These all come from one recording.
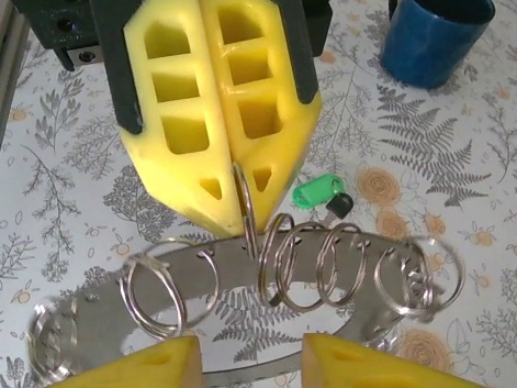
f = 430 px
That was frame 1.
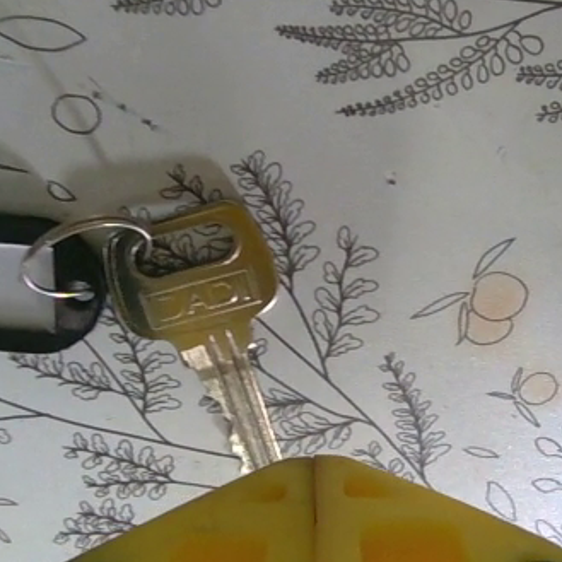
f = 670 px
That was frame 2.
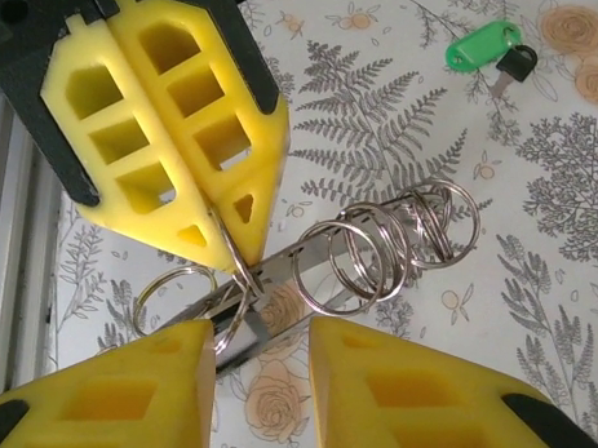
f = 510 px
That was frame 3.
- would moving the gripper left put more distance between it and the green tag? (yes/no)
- yes
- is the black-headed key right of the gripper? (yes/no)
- yes
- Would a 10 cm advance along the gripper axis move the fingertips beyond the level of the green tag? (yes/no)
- no
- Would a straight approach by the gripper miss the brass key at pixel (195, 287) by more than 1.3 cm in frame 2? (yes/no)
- yes
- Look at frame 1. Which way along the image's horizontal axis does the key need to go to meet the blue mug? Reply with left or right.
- right
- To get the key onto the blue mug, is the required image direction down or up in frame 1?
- up
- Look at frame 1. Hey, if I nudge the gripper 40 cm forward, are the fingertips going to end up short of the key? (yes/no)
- no
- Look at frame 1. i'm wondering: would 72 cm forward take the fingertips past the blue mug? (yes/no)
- yes
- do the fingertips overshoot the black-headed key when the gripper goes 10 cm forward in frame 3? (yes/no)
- no
